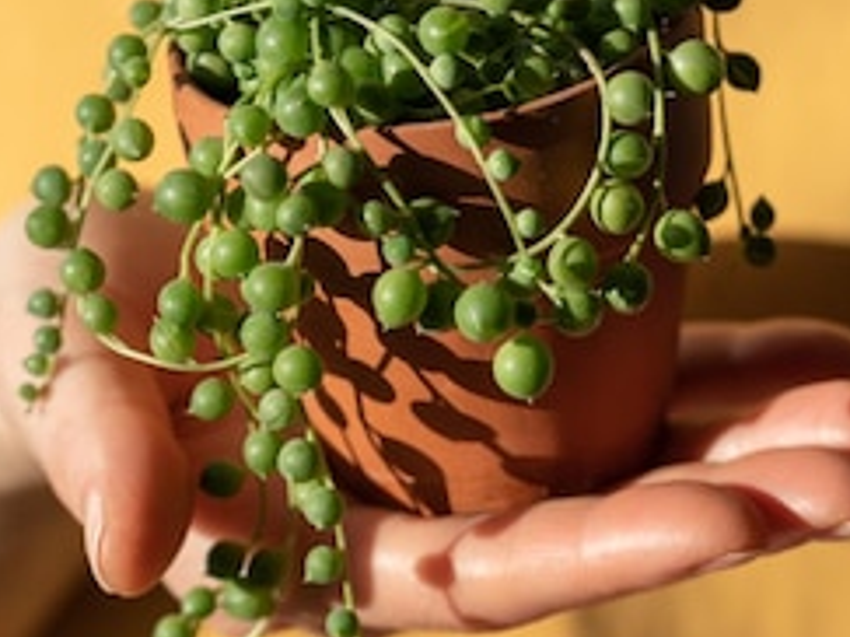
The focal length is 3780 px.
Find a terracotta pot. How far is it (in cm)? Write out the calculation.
Location: (445, 376)
Edge pixels: (473, 509), (494, 117)
Size in pixels = √((494 − 473)² + (509 − 117)²) = 393 px
Physical size ≈ 6.1 cm
Depth = focal length × physical size / size in pixels = 3780 × 6.1 / 393 = 58.7 cm
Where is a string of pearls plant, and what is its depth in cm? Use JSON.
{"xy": [306, 180], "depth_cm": 53.7}
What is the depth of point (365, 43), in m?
0.549
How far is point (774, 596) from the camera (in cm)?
69.5
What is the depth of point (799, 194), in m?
0.684
